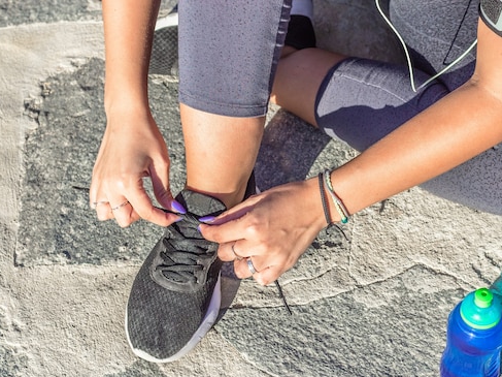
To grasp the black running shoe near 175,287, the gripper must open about 105 mm.
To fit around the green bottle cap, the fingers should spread 44 mm.
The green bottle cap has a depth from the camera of 1114 mm.
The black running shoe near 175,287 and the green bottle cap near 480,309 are 379 mm apart.
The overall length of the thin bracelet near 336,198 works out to 62 mm.
